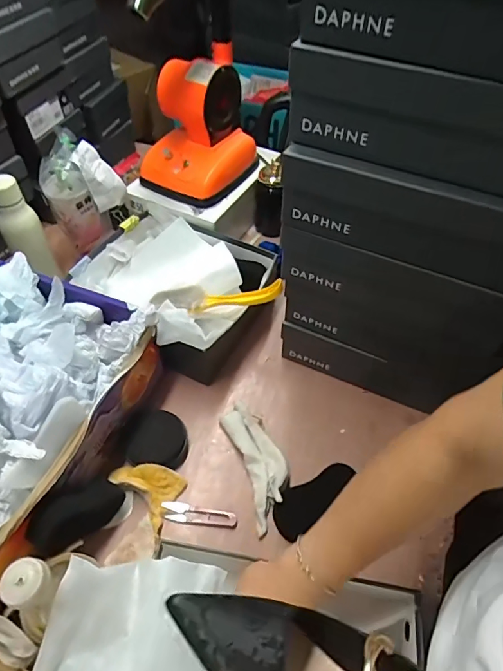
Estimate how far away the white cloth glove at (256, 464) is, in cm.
63.8
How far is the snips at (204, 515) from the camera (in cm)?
60.5
